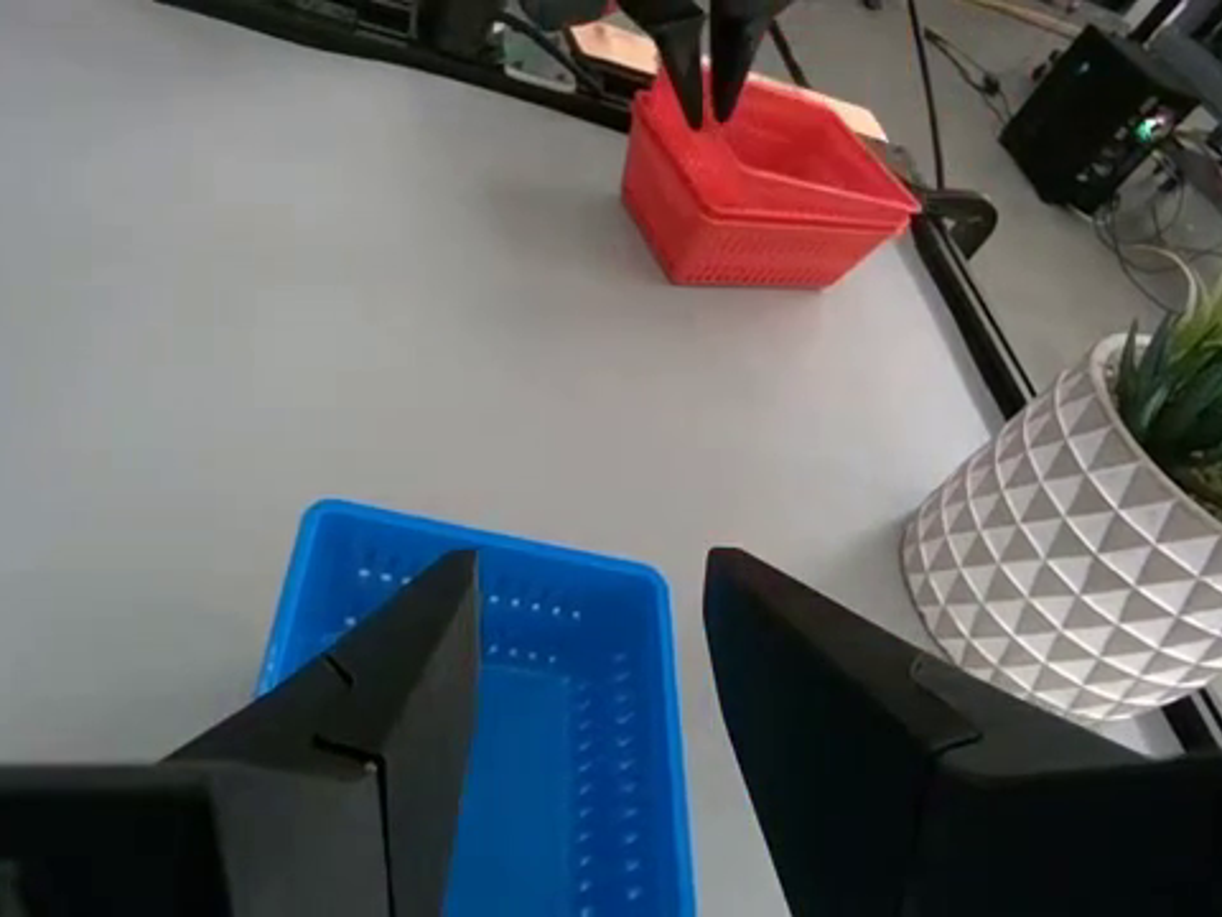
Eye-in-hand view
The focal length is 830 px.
Q: If you start at the red basket at (762, 199) and move toward the blue basket at (571, 841) in the picture, do you go down or up?
A: down
Q: With the blue basket at (571, 841) as the goal, is the required motion of the red basket at (762, 199) to the left or to the right in the image?
A: left
Q: With an aperture of 4 inches, is the gripper too narrow for the red basket at (762, 199)? (yes/no)
A: yes
Q: The red basket at (762, 199) stays put; to reach it, must the blue basket at (571, 841) move farther from the camera or closer to it?
A: farther
